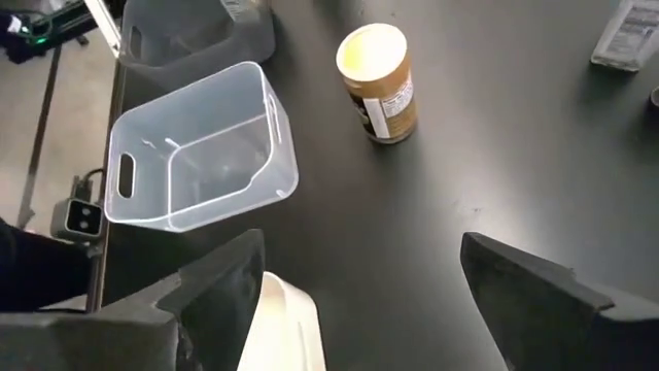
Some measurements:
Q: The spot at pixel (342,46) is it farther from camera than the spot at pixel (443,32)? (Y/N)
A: N.
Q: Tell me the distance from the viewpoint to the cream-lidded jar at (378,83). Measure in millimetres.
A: 272
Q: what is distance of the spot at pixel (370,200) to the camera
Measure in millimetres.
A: 351
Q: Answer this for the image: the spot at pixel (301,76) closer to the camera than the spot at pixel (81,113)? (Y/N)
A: Y.
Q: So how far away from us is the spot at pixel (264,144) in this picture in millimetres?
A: 418
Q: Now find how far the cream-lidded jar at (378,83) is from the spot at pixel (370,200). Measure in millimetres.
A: 126
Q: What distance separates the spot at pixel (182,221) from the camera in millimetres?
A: 371
